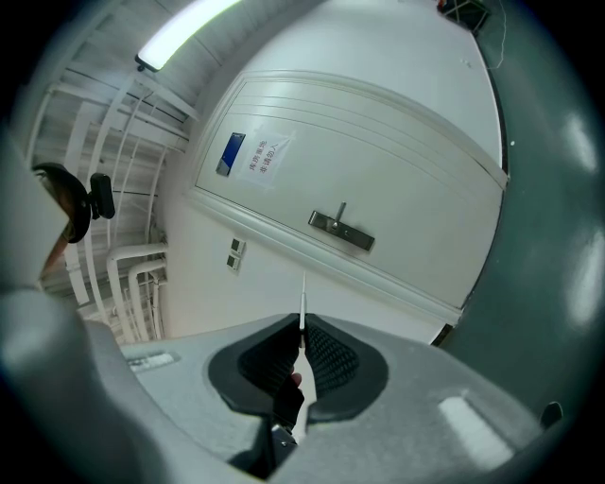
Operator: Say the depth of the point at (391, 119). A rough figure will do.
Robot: 54 centimeters.
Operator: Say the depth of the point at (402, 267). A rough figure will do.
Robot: 64 centimeters.
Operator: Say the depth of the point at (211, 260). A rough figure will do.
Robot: 84 centimeters.
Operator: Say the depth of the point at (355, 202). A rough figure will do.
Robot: 65 centimeters.
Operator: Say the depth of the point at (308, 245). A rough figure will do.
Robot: 70 centimeters.
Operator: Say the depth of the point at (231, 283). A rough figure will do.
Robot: 83 centimeters.
